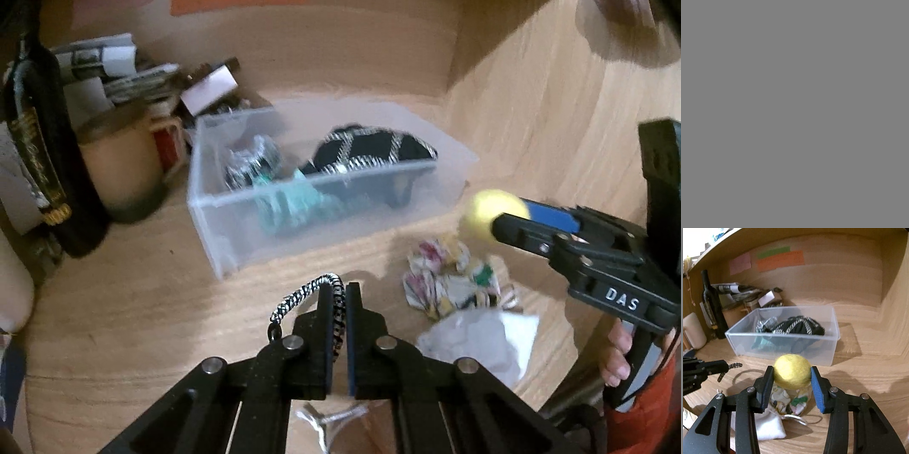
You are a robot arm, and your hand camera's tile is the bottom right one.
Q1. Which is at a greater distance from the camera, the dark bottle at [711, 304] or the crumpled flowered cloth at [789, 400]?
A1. The dark bottle

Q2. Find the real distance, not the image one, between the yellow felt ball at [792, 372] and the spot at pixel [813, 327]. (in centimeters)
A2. 12.6 cm

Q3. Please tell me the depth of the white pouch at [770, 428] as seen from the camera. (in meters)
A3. 0.099 m

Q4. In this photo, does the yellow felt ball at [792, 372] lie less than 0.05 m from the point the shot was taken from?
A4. No

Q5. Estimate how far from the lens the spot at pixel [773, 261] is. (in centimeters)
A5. 34.1 cm

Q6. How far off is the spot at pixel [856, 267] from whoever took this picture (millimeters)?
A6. 277 mm

